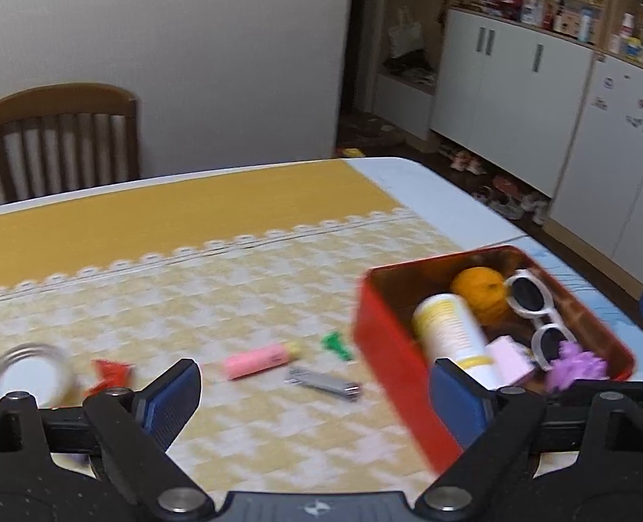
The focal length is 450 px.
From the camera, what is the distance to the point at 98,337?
1.162 feet

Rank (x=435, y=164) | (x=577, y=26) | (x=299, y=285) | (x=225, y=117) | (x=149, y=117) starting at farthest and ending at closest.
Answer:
(x=435, y=164), (x=577, y=26), (x=225, y=117), (x=149, y=117), (x=299, y=285)

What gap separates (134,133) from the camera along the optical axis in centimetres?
98.8

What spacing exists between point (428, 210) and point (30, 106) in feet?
3.25

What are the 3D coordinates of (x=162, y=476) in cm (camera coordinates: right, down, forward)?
(-2.6, 3.6, 6.6)

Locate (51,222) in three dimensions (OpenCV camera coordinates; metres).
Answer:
(-0.334, -0.047, 0.488)

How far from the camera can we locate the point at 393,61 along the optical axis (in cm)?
298.2

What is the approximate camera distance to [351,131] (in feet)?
9.68

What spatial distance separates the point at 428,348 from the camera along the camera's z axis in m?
0.34

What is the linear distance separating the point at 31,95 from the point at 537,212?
225.6cm

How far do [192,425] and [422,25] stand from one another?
10.585ft

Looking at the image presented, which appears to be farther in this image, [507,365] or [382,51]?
[382,51]

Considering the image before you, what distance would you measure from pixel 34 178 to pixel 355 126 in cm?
231.9

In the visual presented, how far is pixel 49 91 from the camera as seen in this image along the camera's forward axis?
3.031 feet

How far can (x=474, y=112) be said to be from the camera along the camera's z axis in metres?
2.38

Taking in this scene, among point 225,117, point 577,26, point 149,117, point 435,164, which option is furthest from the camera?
point 435,164

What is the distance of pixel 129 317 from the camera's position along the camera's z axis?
380mm

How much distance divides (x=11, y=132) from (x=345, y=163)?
3.007ft

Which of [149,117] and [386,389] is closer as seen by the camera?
[386,389]

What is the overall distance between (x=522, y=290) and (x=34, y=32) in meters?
1.19

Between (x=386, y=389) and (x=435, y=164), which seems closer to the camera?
(x=386, y=389)

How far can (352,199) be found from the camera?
23.61 inches

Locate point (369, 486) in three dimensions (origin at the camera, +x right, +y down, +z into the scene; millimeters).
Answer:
(32, 149, 274)
